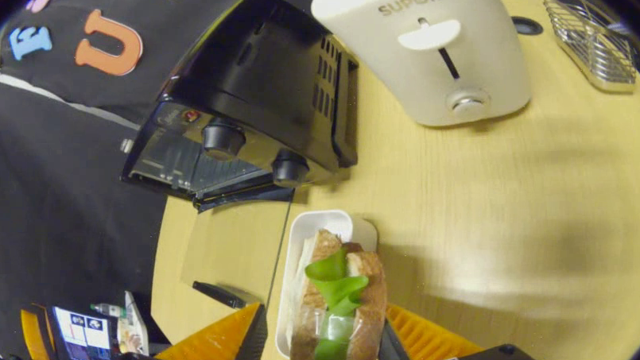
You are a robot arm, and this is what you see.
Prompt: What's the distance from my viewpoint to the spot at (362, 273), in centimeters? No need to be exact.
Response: 11

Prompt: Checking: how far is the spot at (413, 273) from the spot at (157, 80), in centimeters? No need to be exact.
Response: 95

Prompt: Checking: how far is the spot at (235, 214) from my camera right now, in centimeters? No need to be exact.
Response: 41

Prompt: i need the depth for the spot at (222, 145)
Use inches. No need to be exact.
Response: 7

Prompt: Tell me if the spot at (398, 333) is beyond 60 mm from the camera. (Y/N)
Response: Y

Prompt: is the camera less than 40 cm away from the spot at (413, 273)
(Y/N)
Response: Y

